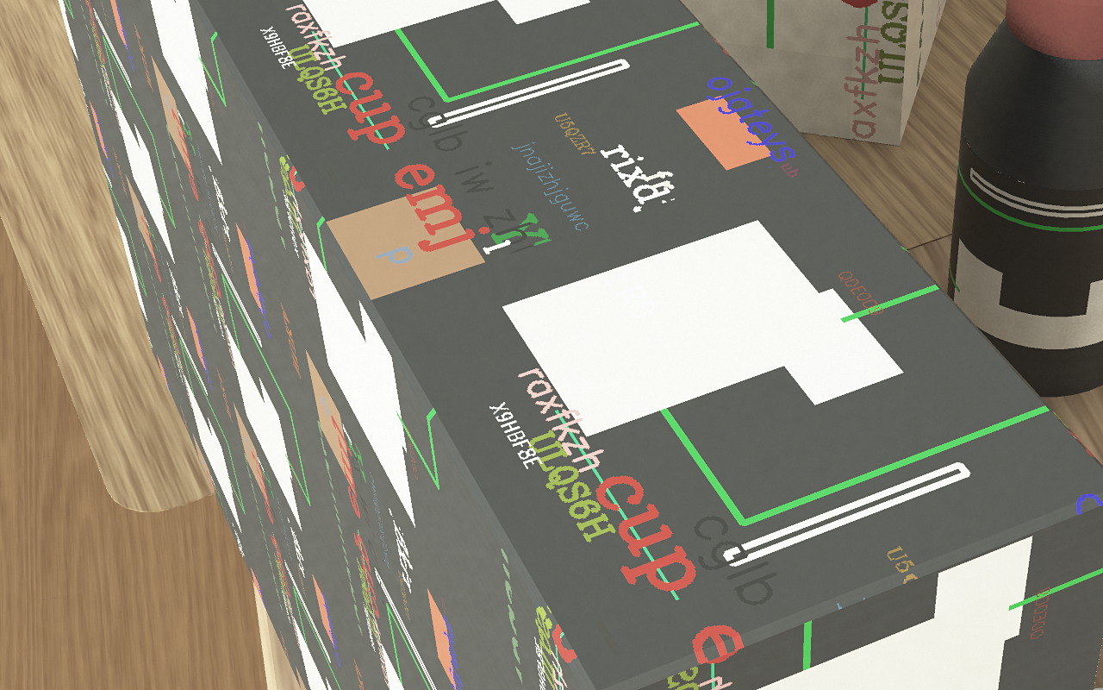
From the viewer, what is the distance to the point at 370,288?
0.22m

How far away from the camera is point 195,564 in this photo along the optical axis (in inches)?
63.87

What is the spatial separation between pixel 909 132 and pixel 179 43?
0.30 metres

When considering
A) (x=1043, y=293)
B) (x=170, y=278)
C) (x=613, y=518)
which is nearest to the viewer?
(x=613, y=518)

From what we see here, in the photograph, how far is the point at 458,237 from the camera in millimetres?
221

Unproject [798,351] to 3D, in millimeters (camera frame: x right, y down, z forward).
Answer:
(24, 1, 205)

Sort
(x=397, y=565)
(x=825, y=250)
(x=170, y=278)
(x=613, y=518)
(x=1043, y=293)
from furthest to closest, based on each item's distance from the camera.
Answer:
1. (x=1043, y=293)
2. (x=170, y=278)
3. (x=397, y=565)
4. (x=825, y=250)
5. (x=613, y=518)

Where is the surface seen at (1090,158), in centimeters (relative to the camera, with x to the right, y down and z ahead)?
(11.1, -3.8, 42.3)

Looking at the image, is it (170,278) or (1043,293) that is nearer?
(170,278)

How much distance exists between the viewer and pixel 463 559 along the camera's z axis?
209 millimetres

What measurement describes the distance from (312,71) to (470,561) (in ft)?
0.23

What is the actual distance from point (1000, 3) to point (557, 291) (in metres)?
0.40

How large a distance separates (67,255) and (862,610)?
38.1 cm

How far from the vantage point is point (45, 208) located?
544 mm

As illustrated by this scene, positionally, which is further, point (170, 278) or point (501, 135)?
point (170, 278)

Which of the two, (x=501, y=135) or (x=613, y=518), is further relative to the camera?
(x=501, y=135)

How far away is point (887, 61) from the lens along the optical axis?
522 mm

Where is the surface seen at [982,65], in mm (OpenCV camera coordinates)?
(91, -59, 435)

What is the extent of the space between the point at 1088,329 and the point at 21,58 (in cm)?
31.7

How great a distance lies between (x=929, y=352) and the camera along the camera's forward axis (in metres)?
0.20

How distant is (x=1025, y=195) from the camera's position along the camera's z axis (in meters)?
0.43

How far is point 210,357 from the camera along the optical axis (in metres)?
0.38

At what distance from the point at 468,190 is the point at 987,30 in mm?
379
